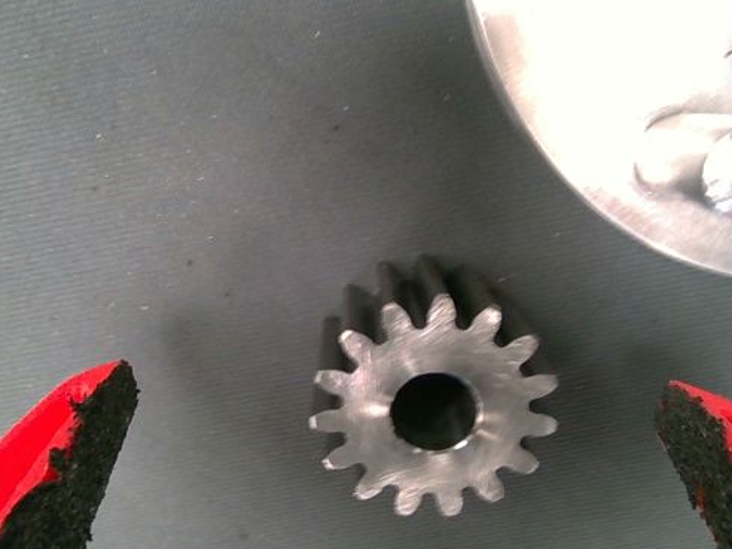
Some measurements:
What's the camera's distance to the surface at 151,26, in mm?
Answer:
97
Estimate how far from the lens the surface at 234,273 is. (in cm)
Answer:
11.0
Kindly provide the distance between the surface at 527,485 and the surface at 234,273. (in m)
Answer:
0.077
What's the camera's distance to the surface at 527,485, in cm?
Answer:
12.7
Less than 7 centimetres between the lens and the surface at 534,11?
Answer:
No
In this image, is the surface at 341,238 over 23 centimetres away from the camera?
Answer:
No
